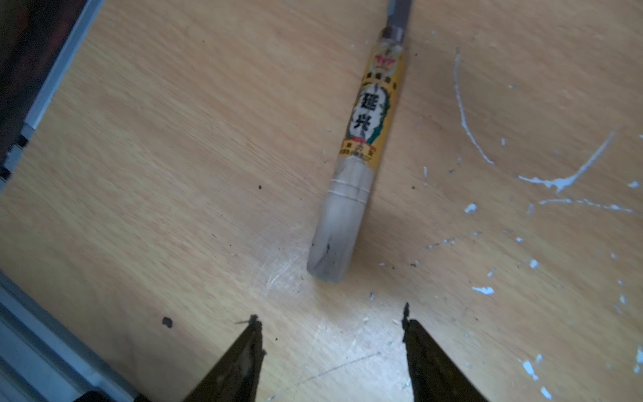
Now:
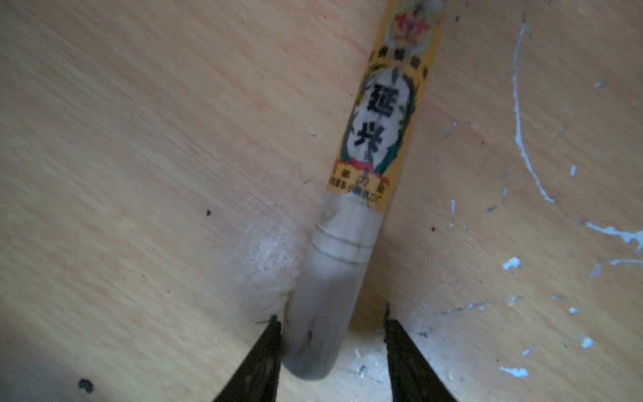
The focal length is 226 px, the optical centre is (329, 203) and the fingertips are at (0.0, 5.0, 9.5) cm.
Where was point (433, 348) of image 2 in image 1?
[422, 275]
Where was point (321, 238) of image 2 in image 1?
[334, 186]
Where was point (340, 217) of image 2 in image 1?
[345, 171]
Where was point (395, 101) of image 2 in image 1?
[376, 102]
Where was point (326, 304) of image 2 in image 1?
[338, 226]
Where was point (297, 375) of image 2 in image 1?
[319, 277]
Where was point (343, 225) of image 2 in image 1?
[348, 176]
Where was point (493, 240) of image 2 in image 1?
[455, 192]
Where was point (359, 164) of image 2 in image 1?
[357, 138]
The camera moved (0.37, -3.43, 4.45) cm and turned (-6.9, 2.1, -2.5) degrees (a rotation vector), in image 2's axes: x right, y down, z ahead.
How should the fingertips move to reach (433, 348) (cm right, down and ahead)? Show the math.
Same point in image 1: (422, 275)
Lens distortion: small
Without the rotation = (422, 275) rotated by (6.9, -2.1, 2.5) degrees = (407, 249)
Shift in y = 249 − 348 = -99 px
Pixels from centre = 249 − 203 = 46 px
Depth = (focal length × move down − pixels from centre × move ahead) ÷ shift = (226 × (-3.43) − 46 × 4.45) ÷ (-99) = (-775.18 − 204.7) ÷ (-99) = -979.88 ÷ (-99) = 9.9 cm
Right of the camera ≈ 4.6 cm
Down from the camera ≈ 6.0 cm
From the fingertips = (right, down, depth) − fingertips = (4.6, 6.0, 9.9) − (0.0, 5.0, 9.5) = (4.6, 1.0, 0.4) cm
Between the fingers? maybe
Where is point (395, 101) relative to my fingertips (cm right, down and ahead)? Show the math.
Same point in image 1: (376, 102)
Lens distortion: small, but non-square pixels can throw off triangulation
Depth ≈ 7.8 cm
Right of the camera ≈ 2.3 cm
Down from the camera ≈ -3.3 cm
From the fingertips = (right, down, depth) − fingertips = (2.3, -3.3, 7.8) − (0.0, 5.0, 9.5) = (2.3, -8.3, -1.7) cm
Between the fingers? no
